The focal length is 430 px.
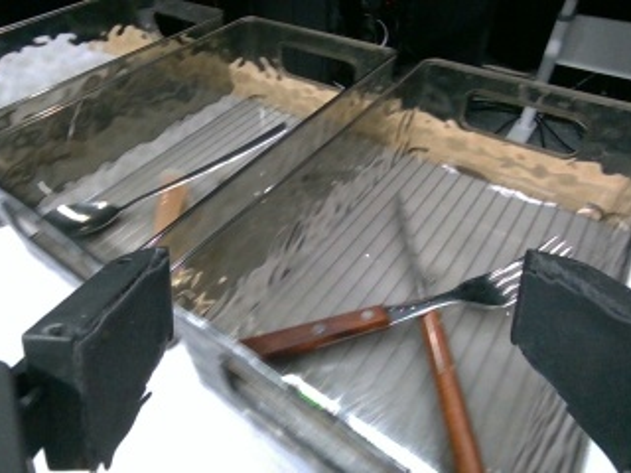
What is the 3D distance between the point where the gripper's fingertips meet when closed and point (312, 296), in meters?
0.147

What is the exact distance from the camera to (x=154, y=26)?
467 millimetres

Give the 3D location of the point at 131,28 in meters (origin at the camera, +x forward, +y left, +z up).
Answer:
(0.479, 0.211, 0.238)

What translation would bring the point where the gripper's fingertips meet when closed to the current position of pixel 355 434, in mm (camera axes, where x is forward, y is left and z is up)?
(21, -8, -55)

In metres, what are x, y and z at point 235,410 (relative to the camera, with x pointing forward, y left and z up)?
(0.211, 0.040, -0.087)

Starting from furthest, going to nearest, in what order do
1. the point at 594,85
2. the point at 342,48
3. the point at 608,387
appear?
the point at 594,85, the point at 342,48, the point at 608,387

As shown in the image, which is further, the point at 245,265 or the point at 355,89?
the point at 355,89

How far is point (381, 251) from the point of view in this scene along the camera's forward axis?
28.1 centimetres

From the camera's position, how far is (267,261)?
242 mm

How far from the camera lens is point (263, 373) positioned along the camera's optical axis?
0.145 m

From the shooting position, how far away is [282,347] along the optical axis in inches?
8.50

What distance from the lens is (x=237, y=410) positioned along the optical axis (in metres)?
0.210

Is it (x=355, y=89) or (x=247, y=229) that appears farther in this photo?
(x=355, y=89)

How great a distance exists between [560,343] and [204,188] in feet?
0.949

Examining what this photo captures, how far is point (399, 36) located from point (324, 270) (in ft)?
5.526

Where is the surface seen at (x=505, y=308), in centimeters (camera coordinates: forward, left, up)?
(25.0, -10.9, -4.1)

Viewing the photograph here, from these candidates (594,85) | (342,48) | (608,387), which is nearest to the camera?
(608,387)

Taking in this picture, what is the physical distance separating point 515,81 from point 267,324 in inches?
8.97

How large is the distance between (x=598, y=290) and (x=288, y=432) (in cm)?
13.8

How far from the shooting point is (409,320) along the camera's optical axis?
9.56 inches

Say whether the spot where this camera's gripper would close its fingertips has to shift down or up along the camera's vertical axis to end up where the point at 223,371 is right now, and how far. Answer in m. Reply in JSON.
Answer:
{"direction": "down", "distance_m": 0.050}

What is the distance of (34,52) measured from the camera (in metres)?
0.409

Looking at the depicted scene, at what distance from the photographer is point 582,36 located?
137.0 cm

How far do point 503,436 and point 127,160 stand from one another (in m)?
0.317

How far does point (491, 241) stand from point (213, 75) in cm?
27.1

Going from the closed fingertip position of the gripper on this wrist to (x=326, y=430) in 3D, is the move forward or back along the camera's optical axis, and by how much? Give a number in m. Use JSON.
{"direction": "forward", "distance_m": 0.033}
